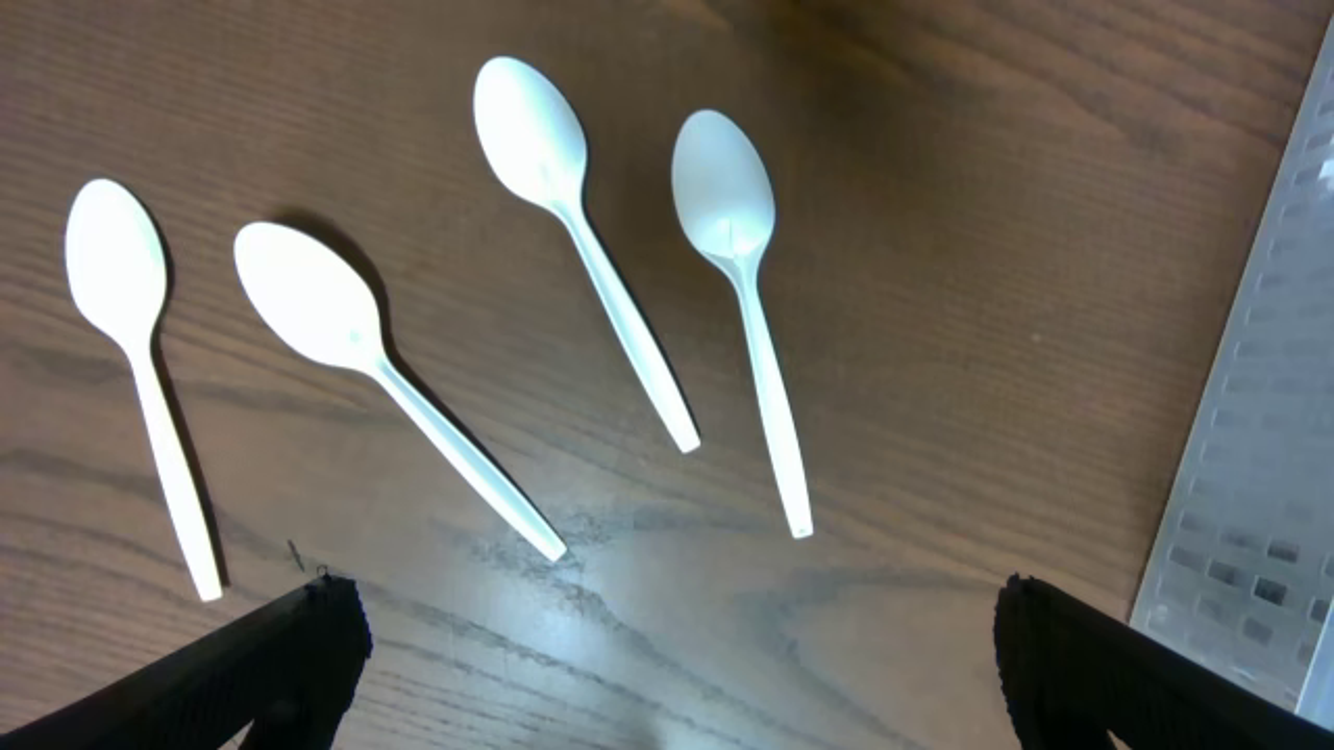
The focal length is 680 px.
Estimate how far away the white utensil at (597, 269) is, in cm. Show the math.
Real span ≈ 16.9 cm
Endpoints: (492, 59), (688, 450)
Span in pixels = √((688 - 492)² + (450 - 59)²) = 437 px
Depth = focal length × real span / span in pixels = 680 × 16.9 / 437 = 26.3 cm
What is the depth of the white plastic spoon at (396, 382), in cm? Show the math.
Real span ≈ 17.5 cm
Endpoints: (243, 229), (564, 550)
Span in pixels = √((564 - 243)² + (550 - 229)²) = 454 px
Depth = focal length × real span / span in pixels = 680 × 17.5 / 454 = 26.2 cm
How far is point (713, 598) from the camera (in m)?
0.27
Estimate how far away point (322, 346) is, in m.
0.26
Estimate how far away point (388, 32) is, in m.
0.26
